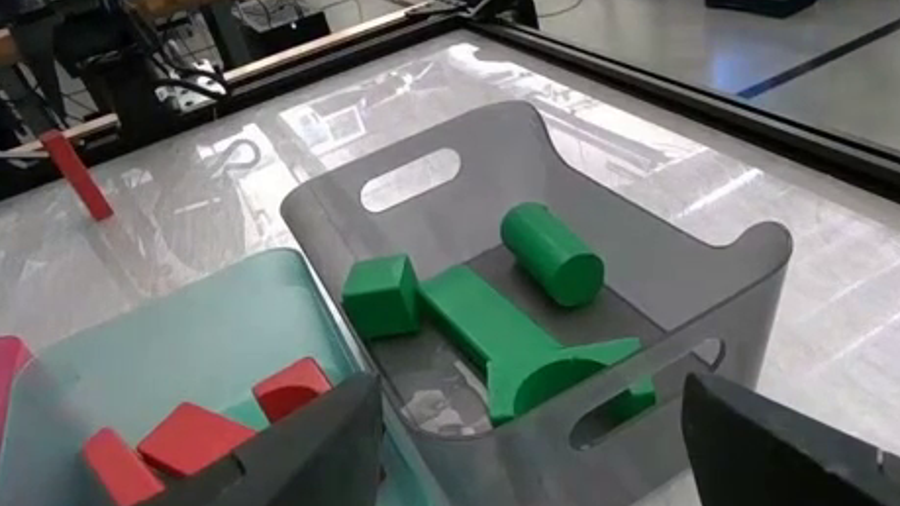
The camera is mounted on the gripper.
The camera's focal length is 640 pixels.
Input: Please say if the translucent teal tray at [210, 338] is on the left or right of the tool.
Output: With the gripper as reference, the translucent teal tray at [210, 338] sits to the left.
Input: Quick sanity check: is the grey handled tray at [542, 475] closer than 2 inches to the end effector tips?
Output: no
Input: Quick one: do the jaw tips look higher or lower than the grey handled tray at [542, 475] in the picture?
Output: In the picture, the jaw tips appear higher than the grey handled tray at [542, 475].
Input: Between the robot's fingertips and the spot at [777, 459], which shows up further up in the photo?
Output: In the photo, the robot's fingertips appear further up.
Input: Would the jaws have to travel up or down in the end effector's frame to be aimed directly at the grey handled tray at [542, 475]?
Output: In the gripper's frame, pointing straight at the grey handled tray at [542, 475] requires the gripper to move down.
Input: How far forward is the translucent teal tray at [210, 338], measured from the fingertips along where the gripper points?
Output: Along where the gripper points, the separation between its tips and the translucent teal tray at [210, 338] is 0.171 meters.
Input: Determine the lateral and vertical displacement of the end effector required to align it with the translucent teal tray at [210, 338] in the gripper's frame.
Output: The alignment correction needed for the translucent teal tray at [210, 338] in the end effector's frame is 0.136 meters left and 0.071 meters down.
